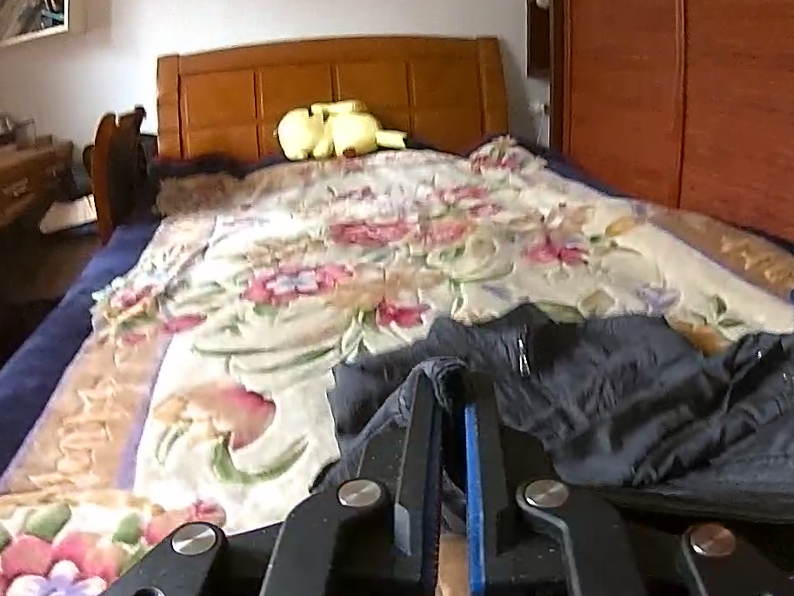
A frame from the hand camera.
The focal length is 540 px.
If this photo were rotated 90 degrees counterclockwise, would the yellow plush toy at (320, 129) be below or above the wooden wardrobe at (736, 66)? -> Below
If this photo were flipped horizontally, which side of the yellow plush toy at (320, 129) would the wooden wardrobe at (736, 66) appear on, left or right? -> Left
If the rule is 'grab the wooden wardrobe at (736, 66) unless it is closer to the camera than the yellow plush toy at (320, 129)', should the wooden wardrobe at (736, 66) be grabbed? -> No
